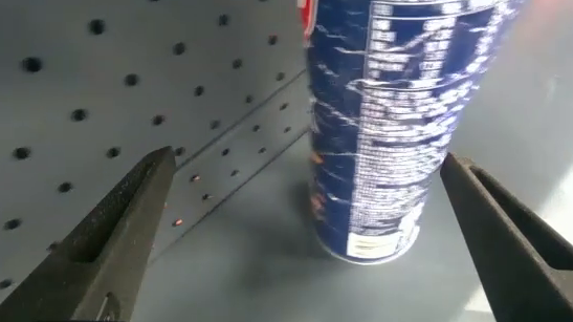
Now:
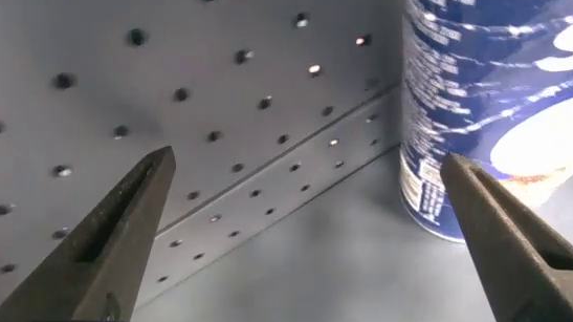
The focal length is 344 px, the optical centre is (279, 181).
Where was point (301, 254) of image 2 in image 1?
[191, 273]
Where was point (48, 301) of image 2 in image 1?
on the gripper
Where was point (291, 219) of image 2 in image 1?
[179, 243]
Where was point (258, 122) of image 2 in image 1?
[126, 155]
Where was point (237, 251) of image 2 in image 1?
hidden
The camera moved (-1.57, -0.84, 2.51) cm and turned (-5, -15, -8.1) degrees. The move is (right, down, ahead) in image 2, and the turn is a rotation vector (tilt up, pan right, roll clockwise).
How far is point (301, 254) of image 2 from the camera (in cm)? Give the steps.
In image 1: (191, 273)
Lens distortion: small
Without the rotation = (191, 273) rotated by (5, 15, 8.1) degrees = (274, 232)
Parallax in x = 274 - 301 = -27 px
Pixels from centre = 274 - 279 = -5 px
Depth = (focal length * move right - pixels from centre * move ahead) / parallax = (344 * (-1.57) - (-5) * 2.51) / (-27) = (-540.08 - (-12.55)) / (-27) = -527.53 / (-27) = 19.5 cm
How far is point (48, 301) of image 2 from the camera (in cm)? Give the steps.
In image 1: it moves with the camera, so can't triangulate
Estimated depth ~ 7.0 cm
